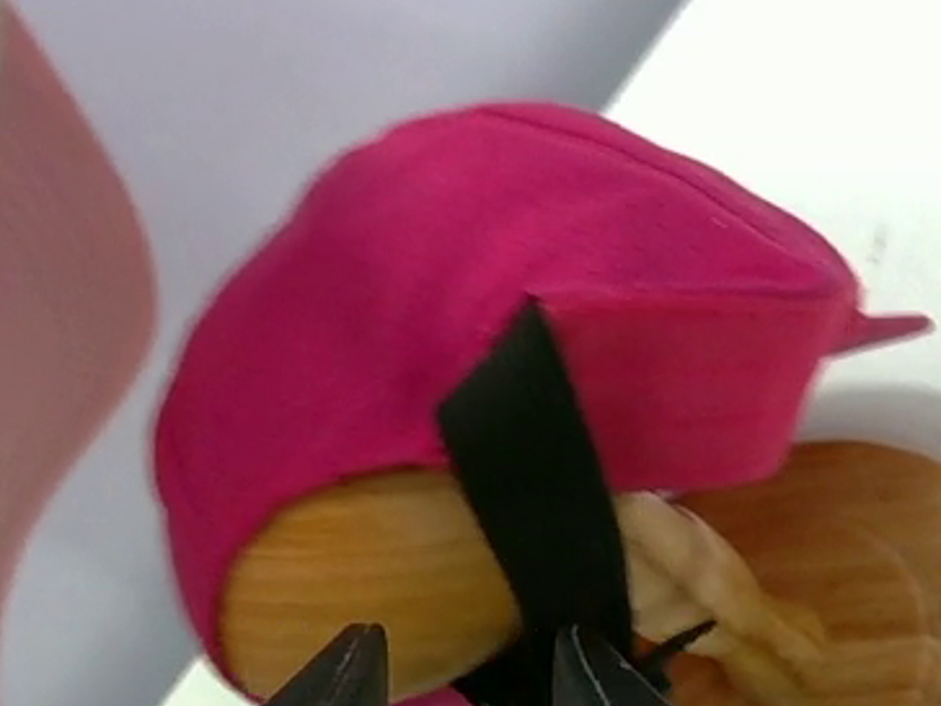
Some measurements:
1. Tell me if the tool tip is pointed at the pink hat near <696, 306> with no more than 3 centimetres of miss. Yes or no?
No.
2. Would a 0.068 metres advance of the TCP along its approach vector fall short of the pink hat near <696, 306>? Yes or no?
No.
